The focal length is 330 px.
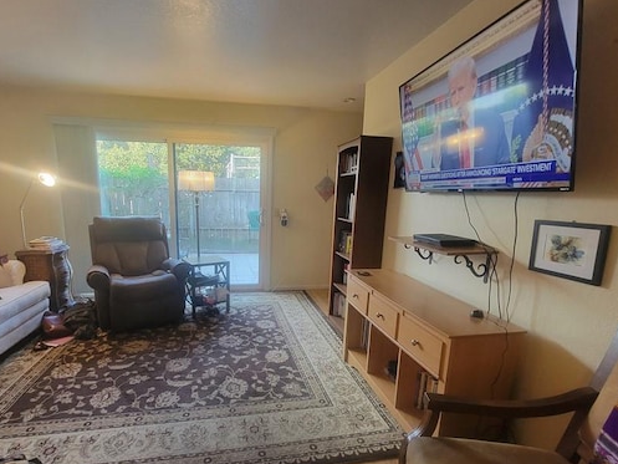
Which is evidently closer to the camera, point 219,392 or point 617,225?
point 617,225

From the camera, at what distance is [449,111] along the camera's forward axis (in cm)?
180

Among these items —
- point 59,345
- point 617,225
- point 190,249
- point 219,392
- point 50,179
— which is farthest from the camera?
point 190,249

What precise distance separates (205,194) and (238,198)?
1.28ft

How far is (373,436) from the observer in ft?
5.59

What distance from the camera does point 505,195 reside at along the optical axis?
171 centimetres

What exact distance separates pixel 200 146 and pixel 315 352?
8.78 feet

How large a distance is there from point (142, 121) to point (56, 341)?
2.37 m

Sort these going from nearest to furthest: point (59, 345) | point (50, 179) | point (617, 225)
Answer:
point (617, 225), point (59, 345), point (50, 179)

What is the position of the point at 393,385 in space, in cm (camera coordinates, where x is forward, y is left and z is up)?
(212, -54, -100)

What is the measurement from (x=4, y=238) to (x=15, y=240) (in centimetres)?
12

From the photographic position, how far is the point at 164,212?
3779 mm

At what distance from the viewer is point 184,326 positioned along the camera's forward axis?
2.87 metres

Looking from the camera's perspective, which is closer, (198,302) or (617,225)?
(617,225)

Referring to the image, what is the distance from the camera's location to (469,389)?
59.0 inches

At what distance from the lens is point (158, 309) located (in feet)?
9.00

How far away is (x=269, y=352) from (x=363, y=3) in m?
2.35

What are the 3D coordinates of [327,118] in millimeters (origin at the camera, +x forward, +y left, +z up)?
(4090, -197, 1340)

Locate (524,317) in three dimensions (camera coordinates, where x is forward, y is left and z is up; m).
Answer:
(1.60, -0.99, -0.41)

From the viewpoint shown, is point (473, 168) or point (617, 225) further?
point (473, 168)

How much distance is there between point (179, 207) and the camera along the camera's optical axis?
150 inches

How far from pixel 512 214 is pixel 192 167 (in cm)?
326

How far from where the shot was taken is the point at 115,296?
8.38 ft
